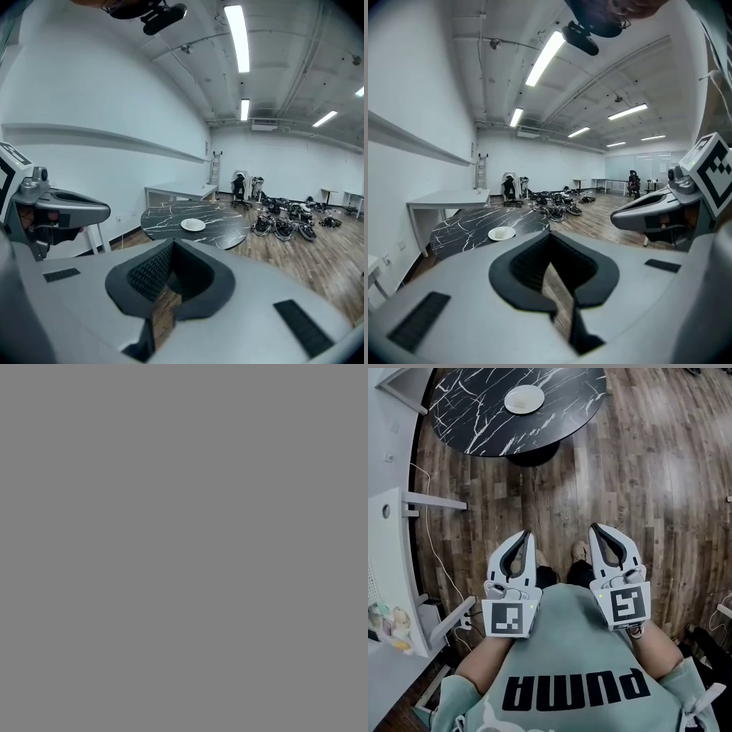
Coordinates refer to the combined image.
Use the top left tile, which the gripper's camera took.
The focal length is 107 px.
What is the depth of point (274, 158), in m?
3.315
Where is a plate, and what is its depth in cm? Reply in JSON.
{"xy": [194, 225], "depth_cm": 64.5}
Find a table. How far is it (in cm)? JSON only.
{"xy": [161, 217], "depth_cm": 76.5}
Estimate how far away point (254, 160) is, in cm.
377.8
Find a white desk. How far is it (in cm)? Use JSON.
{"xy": [175, 191], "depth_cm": 150.3}
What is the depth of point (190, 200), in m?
1.175
